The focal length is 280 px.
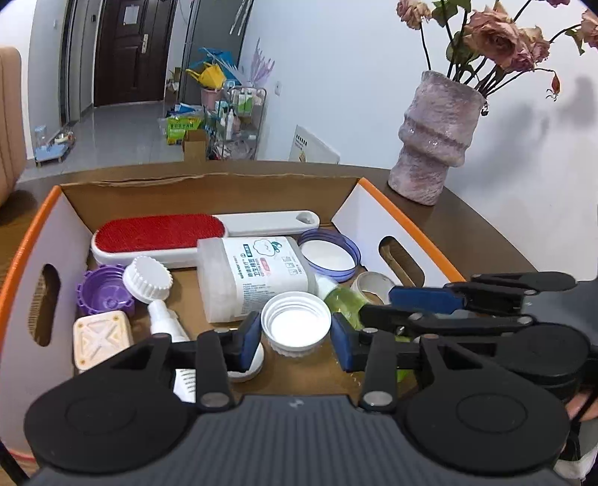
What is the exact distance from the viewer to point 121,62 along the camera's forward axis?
2.762 metres

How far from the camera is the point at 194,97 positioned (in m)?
2.308

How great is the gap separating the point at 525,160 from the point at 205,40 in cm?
267.1

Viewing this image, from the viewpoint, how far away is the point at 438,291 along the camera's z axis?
17.0 centimetres

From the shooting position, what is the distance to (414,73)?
2.160 ft

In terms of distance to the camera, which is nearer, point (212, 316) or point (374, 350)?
point (374, 350)

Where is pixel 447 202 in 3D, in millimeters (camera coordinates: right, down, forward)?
(320, -98, 527)

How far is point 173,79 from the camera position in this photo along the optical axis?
300.5 cm

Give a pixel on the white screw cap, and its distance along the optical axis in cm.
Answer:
(296, 326), 14.4 cm

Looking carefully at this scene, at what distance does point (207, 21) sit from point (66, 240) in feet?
8.918

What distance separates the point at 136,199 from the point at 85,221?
0.061 metres

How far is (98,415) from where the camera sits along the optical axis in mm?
43

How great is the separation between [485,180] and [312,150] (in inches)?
32.19

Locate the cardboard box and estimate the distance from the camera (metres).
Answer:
(388, 220), 0.268 metres

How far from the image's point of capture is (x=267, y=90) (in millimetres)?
1644

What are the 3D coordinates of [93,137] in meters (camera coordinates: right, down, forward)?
(-2.121, -1.166, 2.153)

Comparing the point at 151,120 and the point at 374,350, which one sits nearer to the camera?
the point at 374,350

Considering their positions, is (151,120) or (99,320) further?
(151,120)

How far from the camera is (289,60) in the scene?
133.0 centimetres
